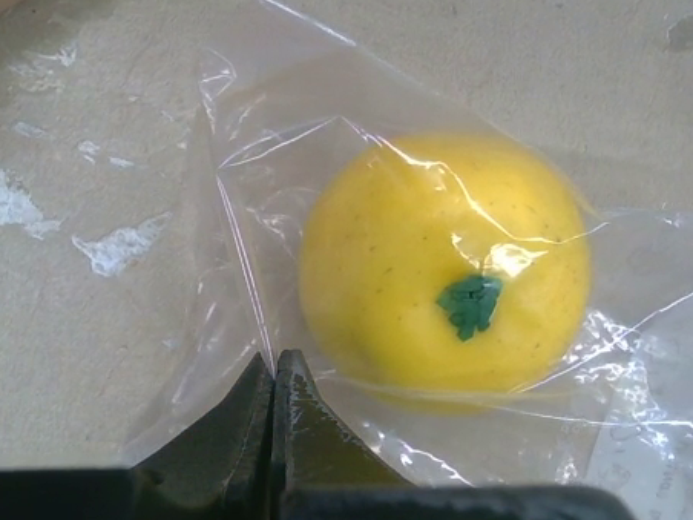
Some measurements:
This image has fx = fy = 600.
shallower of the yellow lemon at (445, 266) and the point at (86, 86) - The yellow lemon at (445, 266)
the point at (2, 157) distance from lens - 18 centimeters
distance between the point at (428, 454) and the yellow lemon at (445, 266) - 10 centimeters
